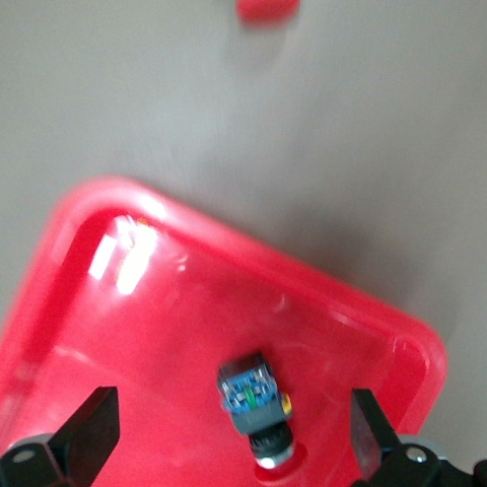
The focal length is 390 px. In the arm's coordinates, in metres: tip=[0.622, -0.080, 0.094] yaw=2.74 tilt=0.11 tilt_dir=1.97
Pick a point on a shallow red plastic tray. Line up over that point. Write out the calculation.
Shallow red plastic tray: pixel (143, 293)
Going straight down, the gripper lands at: (233, 316)
Error right in the image ≈ -0.059 m
Error up in the image ≈ 0.018 m
Image right, in the arm's axes = (cos(yaw), sin(yaw)) = (cos(2.74), sin(2.74)) = (-0.920, 0.391)
Image up, in the arm's axes = (-sin(yaw), cos(yaw)) = (-0.391, -0.920)
Move = error right × image right + error up × image up = -0.059 × (-0.920, 0.391) + 0.018 × (-0.391, -0.920) = (0.047, -0.040) m
Target = tip + move = (0.622, -0.080) + (0.047, -0.040) = (0.669, -0.120) m
Length of the move = √(0.047² + (-0.040)²) = 0.062 m
Lined up already (within 0.02 m)? 0.062 ≥ 0.02, so no
